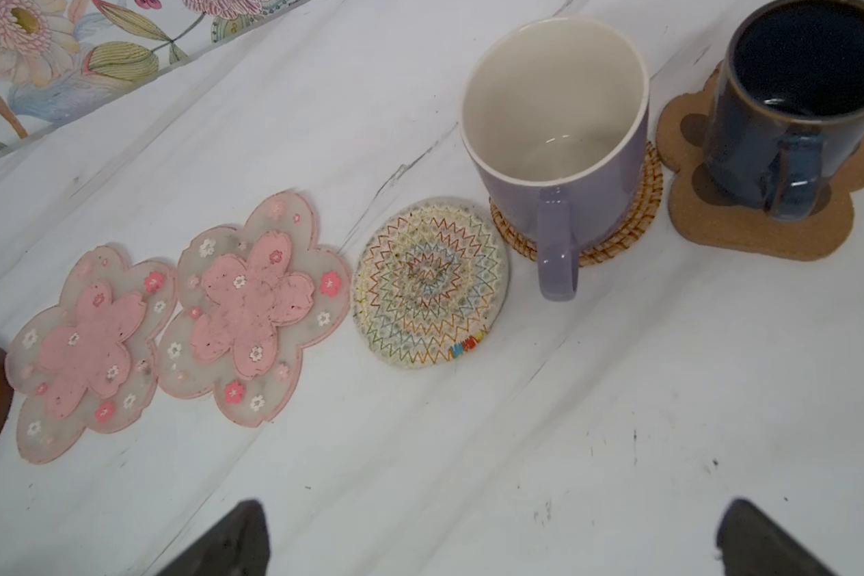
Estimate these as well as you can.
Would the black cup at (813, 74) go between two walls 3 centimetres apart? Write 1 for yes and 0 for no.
0
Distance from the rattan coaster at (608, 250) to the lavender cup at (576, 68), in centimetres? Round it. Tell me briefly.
Approximately 10 centimetres.
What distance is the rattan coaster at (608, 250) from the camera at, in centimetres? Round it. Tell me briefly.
It's roughly 27 centimetres from the lens.
